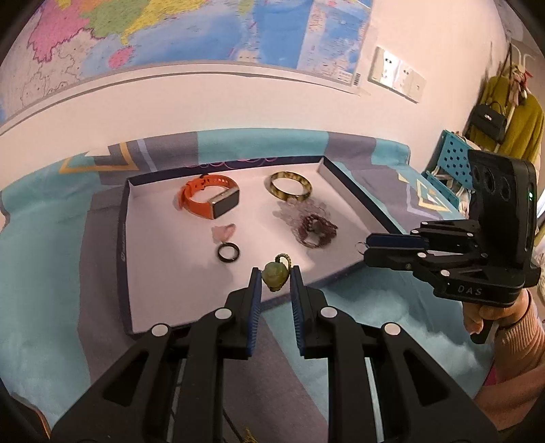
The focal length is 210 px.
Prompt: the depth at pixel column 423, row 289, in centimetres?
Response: It's about 20.7 centimetres away.

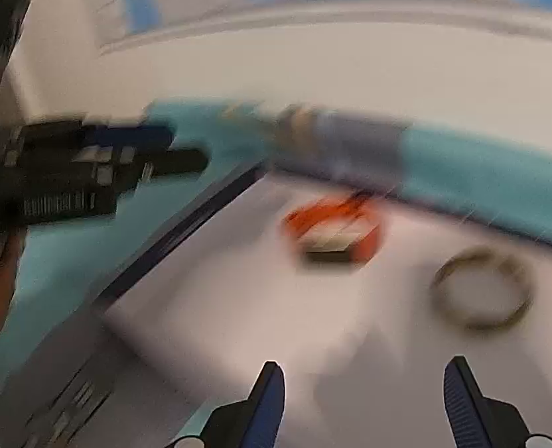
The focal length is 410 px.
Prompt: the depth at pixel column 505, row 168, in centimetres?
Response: It's about 26.7 centimetres away.

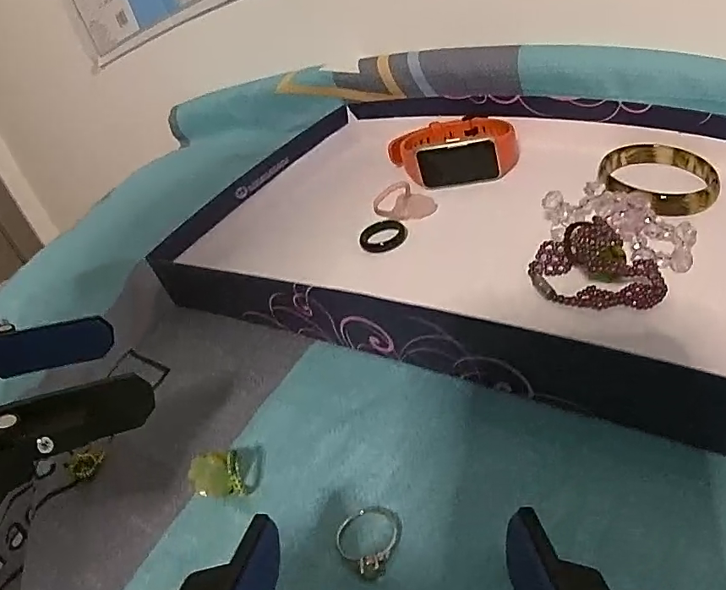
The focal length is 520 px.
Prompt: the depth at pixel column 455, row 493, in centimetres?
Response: It's about 13.5 centimetres away.

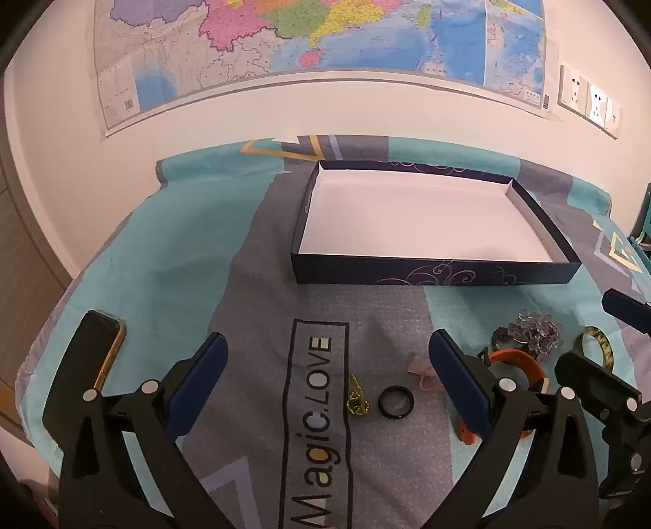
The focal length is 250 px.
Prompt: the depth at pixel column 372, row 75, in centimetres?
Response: It's about 29.1 centimetres away.

